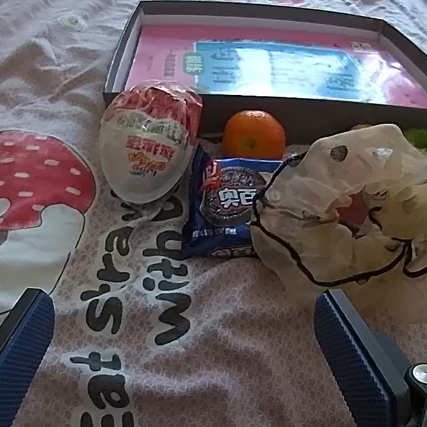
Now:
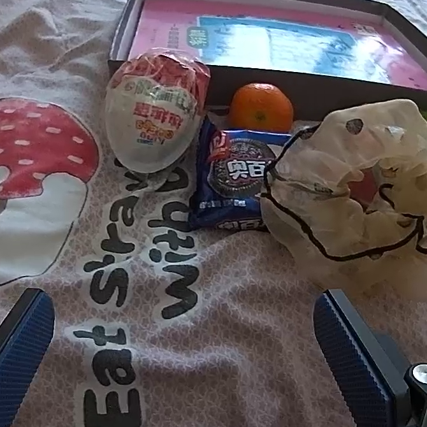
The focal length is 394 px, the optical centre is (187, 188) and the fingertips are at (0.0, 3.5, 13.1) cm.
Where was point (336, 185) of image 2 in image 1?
[324, 211]
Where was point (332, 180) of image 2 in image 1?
[321, 206]
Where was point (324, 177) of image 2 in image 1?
[313, 203]
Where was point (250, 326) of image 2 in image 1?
[239, 352]
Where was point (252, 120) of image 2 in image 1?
[243, 148]
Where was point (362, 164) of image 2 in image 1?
[348, 190]
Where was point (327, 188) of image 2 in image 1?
[315, 214]
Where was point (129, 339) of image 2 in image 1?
[123, 364]
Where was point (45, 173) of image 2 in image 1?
[44, 205]
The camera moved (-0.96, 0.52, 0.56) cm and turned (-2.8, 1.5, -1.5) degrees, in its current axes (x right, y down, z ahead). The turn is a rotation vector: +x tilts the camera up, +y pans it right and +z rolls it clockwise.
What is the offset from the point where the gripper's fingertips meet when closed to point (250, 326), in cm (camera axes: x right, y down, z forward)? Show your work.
In image 1: (239, 352)
Lens distortion: significant, but it mostly cancels in the depth
Corrected for the turn = (239, 352) rotated by (2.8, -1.5, 1.5) degrees = (224, 331)
Disparity in x = 224 − 250 = -26 px
Pixels from centre = 224 − 187 = 37 px
Depth = (focal length × move right − pixels from centre × move ahead) ÷ disparity = (394 × (-0.96) − 37 × 0.56) ÷ (-26) = (-378.24 − 20.72) ÷ (-26) = -398.96 ÷ (-26) = 15.3 cm
Right of the camera ≈ 2.6 cm
Down from the camera ≈ 5.6 cm
From the fingertips = (right, down, depth) − fingertips = (2.6, 5.6, 15.3) − (0.0, 3.5, 13.1) = (2.6, 2.1, 2.2) cm
Is that point where the fingertips would close? no
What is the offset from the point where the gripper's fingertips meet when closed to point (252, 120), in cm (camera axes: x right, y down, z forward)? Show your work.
In image 1: (243, 148)
Lens distortion: small
Corrected for the turn = (243, 148) rotated by (2.8, -1.5, 1.5) degrees = (234, 130)
Disparity in x = 234 − 252 = -18 px
Pixels from centre = 234 − 187 = 47 px
Depth = (focal length × move right − pixels from centre × move ahead) ÷ disparity = (394 × (-0.96) − 47 × 0.56) ÷ (-18) = (-378.24 − 26.32) ÷ (-18) = -404.56 ÷ (-18) = 22.5 cm
Right of the camera = (x − centre x) × depth ÷ focal length = (252 − 187) × 22.5 ÷ 394 = 3.7 cm
Down from the camera = (y − centre y) × depth ÷ focal length = (120 − 188) × 22.5 ÷ 394 = -3.9 cm
From the fingertips = (right, down, depth) − fingertips = (3.7, -3.9, 22.5) − (0.0, 3.5, 13.1) = (3.7, -7.4, 9.4) cm
Is that point where the fingertips would close? no
